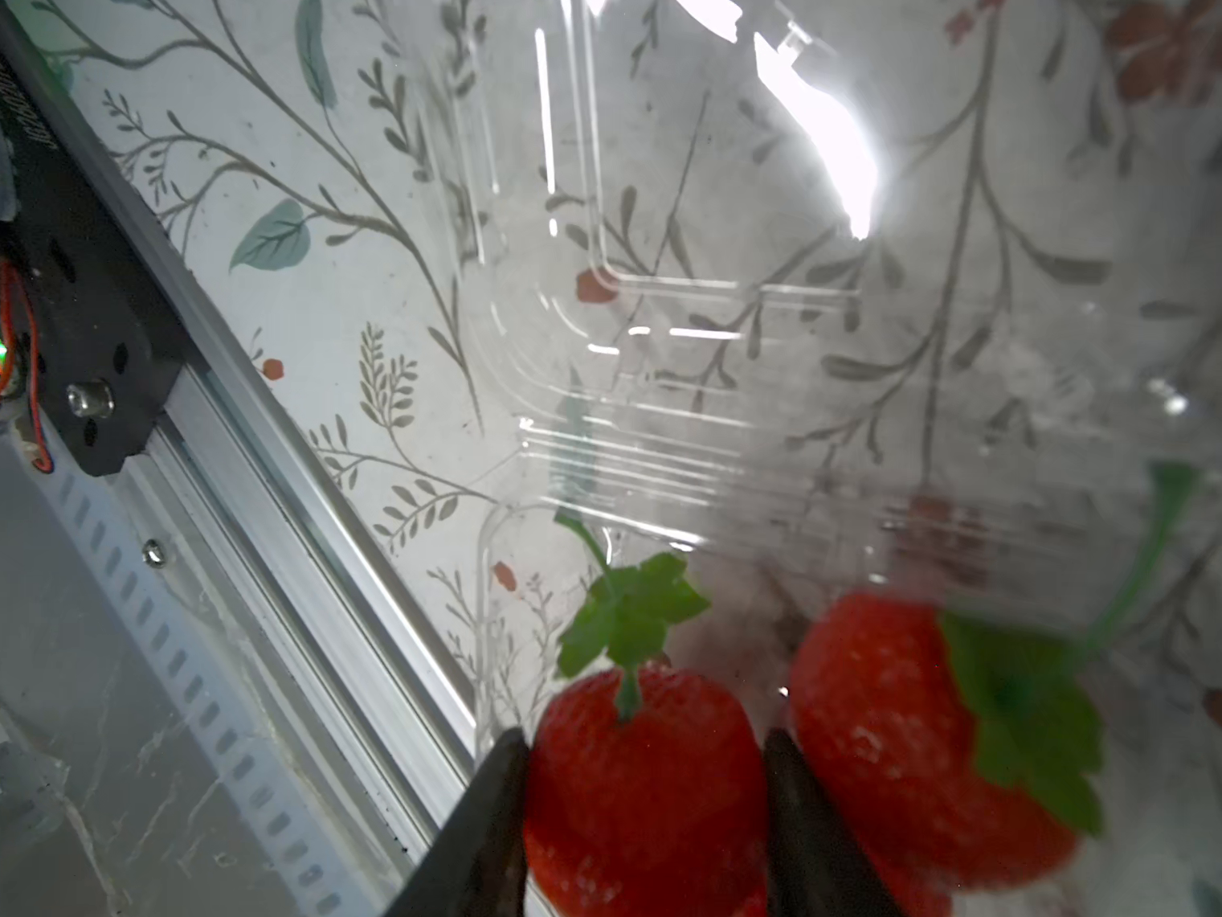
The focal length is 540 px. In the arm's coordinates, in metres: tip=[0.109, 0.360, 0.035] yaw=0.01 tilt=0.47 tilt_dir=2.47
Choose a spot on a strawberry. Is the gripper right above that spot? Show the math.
Strawberry: at (646, 792)
Where the gripper would land: (656, 762)
Offset right in the image ≈ 0.006 m
Offset up in the image ≈ 0.010 m (as if seen from straight overhead; perspective puts the point's pixel below the landing spot)
Image right, in the arm's axes = (cos(yaw), sin(yaw)) = (cos(0.01), sin(0.01)) = (1.000, 0.010)
Image up, in the arm's axes = (-sin(yaw), cos(yaw)) = (-0.010, 1.000)
Move = offset right × image right + offset up × image up = 0.006 × (1.000, 0.010) + 0.010 × (-0.010, 1.000) = (0.006, 0.010) m
New position = tip + move = (0.109, 0.360) + (0.006, 0.010) = (0.115, 0.370) m
Length of the move = √(0.006² + 0.010²) = 0.012 m
Lined up (within 0.02 m)? 0.012 < 0.02, so yes
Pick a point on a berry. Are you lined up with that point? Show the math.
Berry: at (881, 718)
Where the gripper would land: (656, 762)
Offset right in the image ≈ 0.036 m
Offset up in the image ≈ 0.017 m
Image right, in the arm's axes = (cos(yaw), sin(yaw)) = (cos(0.01), sin(0.01)) = (1.000, 0.010)
Image up, in the arm's axes = (-sin(yaw), cos(yaw)) = (-0.010, 1.000)
Move = offset right × image right + offset up × image up = 0.036 × (1.000, 0.010) + 0.017 × (-0.010, 1.000) = (0.036, 0.017) m
New position = tip + move = (0.109, 0.360) + (0.036, 0.017) = (0.145, 0.377) m
Length of the move = √(0.036² + 0.017²) = 0.040 m
Lined up (within 0.02 m)? 0.040 ≥ 0.02, so no
